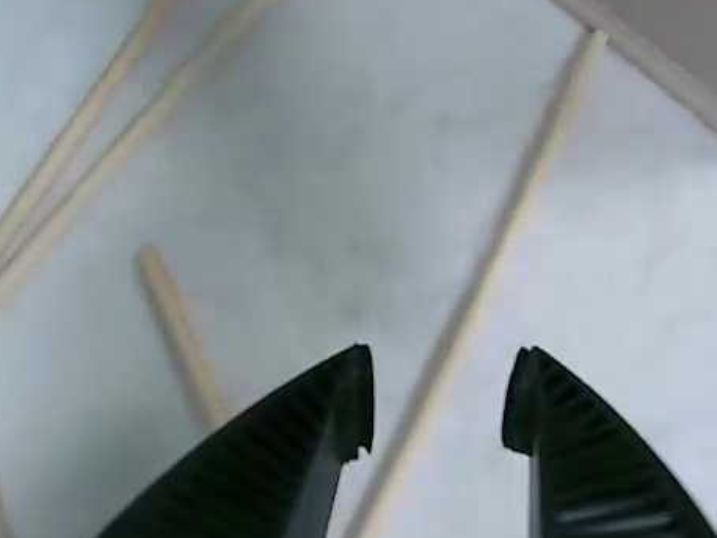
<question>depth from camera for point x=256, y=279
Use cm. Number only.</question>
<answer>19.6</answer>
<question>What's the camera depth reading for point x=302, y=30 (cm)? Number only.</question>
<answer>21.1</answer>
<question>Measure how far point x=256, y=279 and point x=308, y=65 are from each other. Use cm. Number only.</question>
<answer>6.5</answer>
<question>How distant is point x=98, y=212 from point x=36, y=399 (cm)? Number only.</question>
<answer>5.3</answer>
